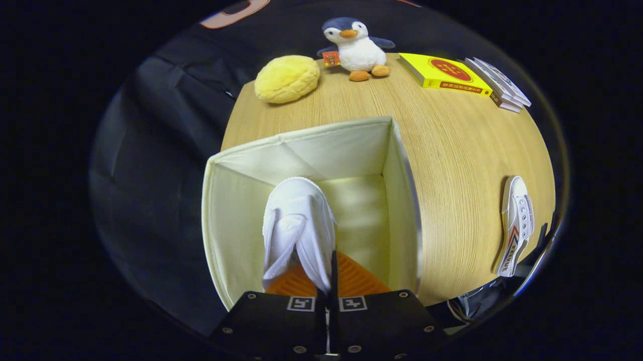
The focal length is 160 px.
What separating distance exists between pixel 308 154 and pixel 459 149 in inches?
11.50

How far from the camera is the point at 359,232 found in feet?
0.82

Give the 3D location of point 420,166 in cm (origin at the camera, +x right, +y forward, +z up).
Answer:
(16.6, 25.7, 4.2)

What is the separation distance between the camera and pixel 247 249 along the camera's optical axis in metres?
0.18

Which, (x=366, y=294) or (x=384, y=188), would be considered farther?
(x=384, y=188)

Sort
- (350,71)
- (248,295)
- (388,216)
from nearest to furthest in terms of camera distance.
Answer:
(248,295)
(388,216)
(350,71)

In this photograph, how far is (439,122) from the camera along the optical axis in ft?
0.84

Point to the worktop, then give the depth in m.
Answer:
(452, 150), 0.243 m

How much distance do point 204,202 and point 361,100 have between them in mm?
361

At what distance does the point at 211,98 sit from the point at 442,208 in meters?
1.01

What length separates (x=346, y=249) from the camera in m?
0.25

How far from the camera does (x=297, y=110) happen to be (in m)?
0.35

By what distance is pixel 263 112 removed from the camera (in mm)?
383

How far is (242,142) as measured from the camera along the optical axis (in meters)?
0.39

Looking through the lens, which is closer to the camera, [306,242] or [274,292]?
[274,292]

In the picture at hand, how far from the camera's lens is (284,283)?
88mm

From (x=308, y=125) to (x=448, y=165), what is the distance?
0.30 m

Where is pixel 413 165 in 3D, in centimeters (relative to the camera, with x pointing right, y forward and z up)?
(15.3, 26.2, 4.4)
